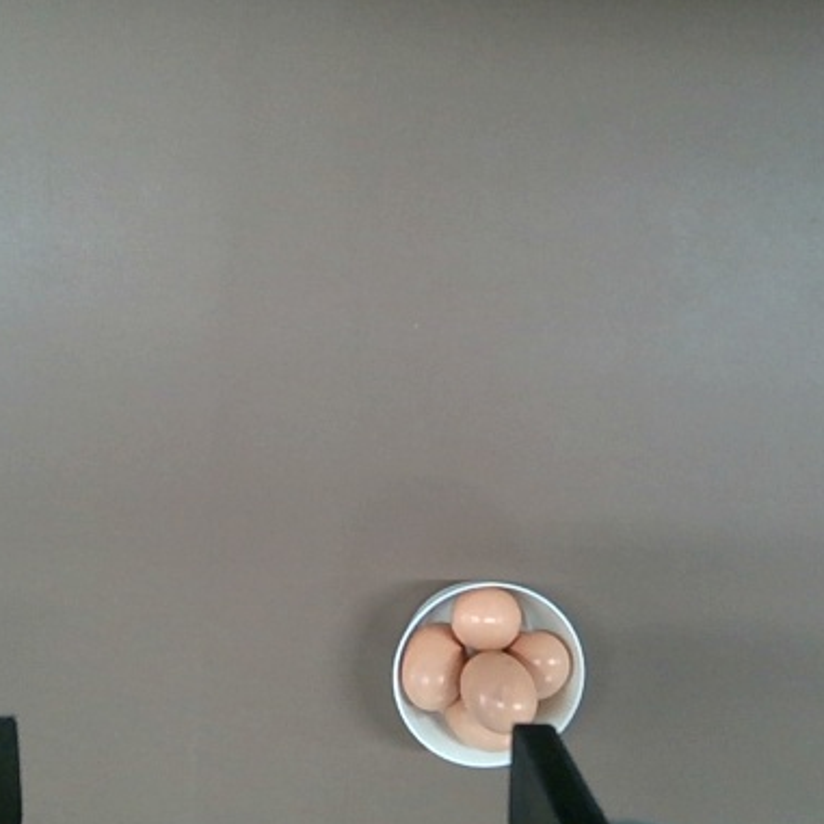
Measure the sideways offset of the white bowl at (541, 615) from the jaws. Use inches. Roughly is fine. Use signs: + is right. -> 6
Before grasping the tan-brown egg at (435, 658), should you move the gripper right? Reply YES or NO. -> YES
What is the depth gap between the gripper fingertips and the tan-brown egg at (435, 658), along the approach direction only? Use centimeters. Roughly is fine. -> 34
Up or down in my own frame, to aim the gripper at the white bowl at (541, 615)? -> down
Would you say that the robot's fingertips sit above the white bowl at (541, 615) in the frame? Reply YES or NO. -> NO
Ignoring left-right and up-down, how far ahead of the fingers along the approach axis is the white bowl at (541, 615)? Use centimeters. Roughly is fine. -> 36
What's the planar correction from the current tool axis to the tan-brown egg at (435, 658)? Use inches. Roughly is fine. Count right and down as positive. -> (3, 5)
